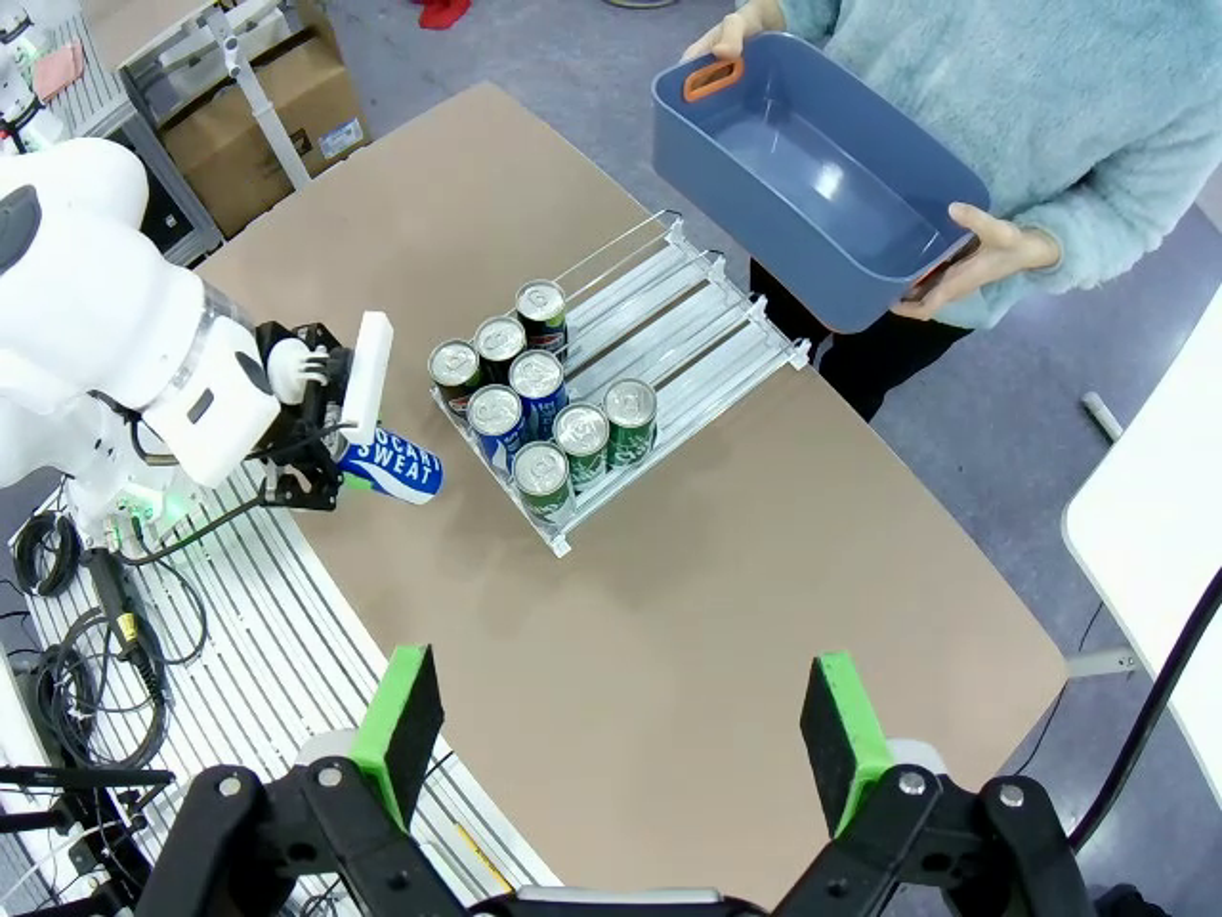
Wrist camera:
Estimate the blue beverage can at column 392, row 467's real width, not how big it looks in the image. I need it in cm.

Looks like 4.8 cm.

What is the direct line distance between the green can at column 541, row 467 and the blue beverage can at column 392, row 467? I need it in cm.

Around 13.7 cm, point to point.

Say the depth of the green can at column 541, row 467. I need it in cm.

Roughly 61.7 cm from the viewpoint.

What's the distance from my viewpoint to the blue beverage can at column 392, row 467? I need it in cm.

It's about 54.4 cm away.

